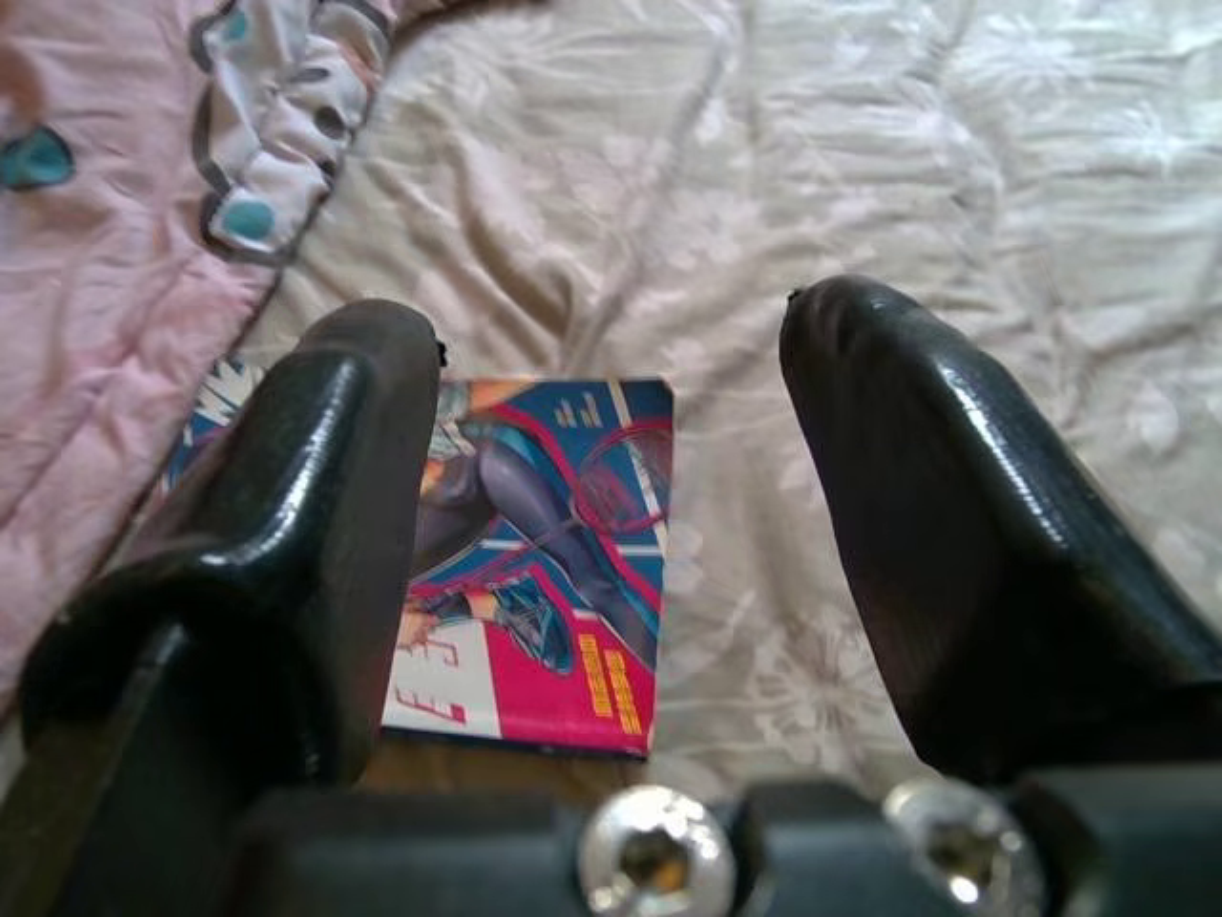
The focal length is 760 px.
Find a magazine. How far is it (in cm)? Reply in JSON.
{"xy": [537, 554], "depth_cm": 29.2}
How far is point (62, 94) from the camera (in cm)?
40.0
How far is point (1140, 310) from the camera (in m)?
0.37
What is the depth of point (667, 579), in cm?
29.7
